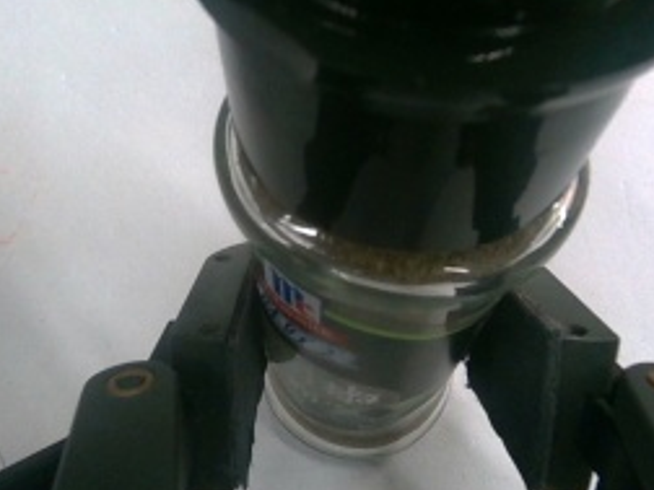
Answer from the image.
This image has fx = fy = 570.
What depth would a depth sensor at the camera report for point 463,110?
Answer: 3 cm
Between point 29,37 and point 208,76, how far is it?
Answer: 7 cm
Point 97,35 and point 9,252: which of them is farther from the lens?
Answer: point 97,35
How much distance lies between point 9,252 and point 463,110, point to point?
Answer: 14 cm
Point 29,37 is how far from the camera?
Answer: 19 cm
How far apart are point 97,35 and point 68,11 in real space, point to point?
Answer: 2 cm
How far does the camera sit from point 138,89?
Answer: 18 cm
